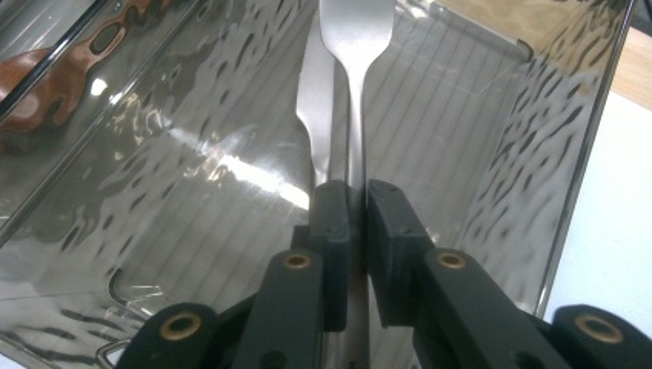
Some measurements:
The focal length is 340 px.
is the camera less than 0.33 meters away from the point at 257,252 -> Yes
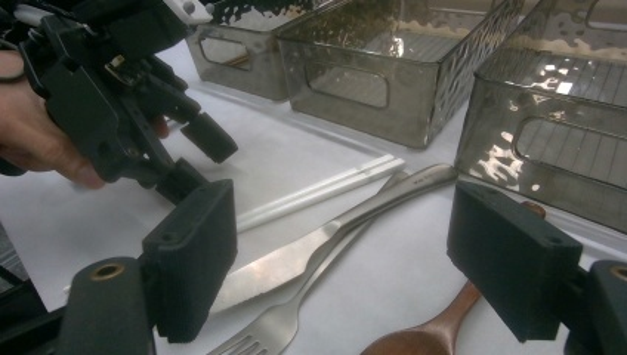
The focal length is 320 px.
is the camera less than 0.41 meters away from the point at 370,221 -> Yes
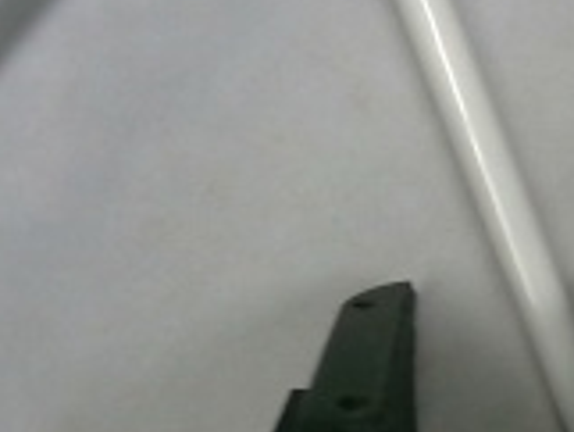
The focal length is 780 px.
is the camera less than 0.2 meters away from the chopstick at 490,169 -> Yes
